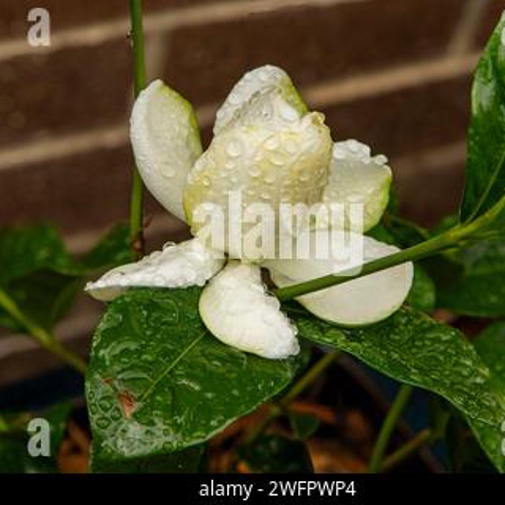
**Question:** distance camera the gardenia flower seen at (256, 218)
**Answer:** It's about 39.7 centimeters away.

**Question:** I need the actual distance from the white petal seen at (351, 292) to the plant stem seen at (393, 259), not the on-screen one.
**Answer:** Just about 2.4 centimeters.

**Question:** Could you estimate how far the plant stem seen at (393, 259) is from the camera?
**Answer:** That's 38.2 centimeters.

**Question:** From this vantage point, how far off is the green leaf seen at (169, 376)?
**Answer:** The depth is 38.1 centimeters.

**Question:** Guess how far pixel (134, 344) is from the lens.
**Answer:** Estimated at 38.4 centimeters.

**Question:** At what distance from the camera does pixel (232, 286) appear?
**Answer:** About 40.0 centimeters.

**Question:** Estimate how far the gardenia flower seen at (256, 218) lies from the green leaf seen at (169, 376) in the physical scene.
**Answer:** Roughly 4.2 centimeters.

